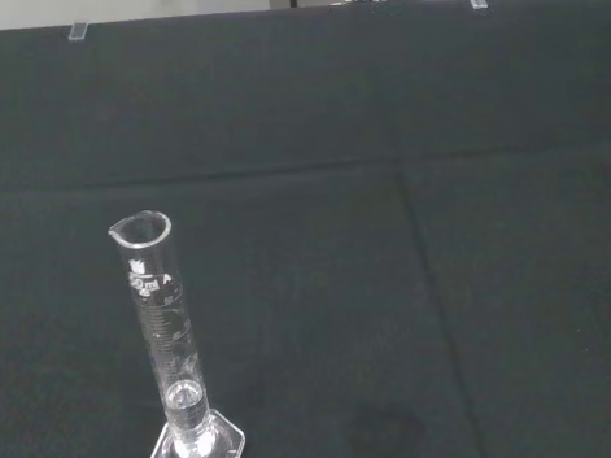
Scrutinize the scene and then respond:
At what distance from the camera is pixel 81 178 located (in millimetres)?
760

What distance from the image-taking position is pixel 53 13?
1.856 meters

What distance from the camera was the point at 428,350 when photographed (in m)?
0.582

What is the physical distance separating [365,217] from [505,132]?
190 millimetres

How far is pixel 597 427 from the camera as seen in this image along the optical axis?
52.7 centimetres

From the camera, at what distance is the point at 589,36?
92.1 cm

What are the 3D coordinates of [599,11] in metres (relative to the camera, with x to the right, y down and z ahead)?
(0.363, -0.270, 0.967)

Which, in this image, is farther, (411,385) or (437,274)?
(437,274)

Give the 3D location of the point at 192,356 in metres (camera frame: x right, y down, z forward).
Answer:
(-0.064, 0.073, 0.459)

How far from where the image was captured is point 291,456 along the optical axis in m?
0.523

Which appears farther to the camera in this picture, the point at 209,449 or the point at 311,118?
the point at 311,118

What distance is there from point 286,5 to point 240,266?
165.9 cm

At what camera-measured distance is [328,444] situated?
52.8 centimetres

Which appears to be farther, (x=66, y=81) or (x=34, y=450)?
(x=66, y=81)

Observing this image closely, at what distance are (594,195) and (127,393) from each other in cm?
43.2

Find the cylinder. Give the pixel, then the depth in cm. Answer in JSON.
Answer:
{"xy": [173, 361], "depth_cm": 44.9}

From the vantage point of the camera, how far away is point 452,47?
0.916 m

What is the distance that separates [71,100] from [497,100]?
0.455 meters
